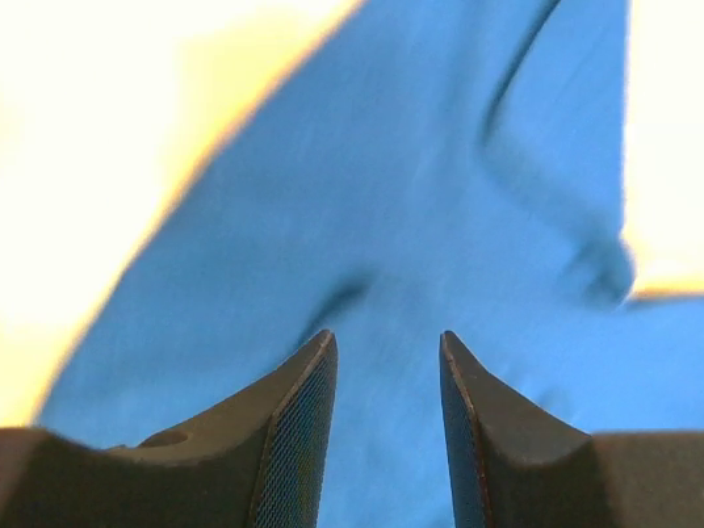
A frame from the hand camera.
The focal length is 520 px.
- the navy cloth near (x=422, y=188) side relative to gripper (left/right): Right.
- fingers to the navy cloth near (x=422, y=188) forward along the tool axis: 87 millimetres.
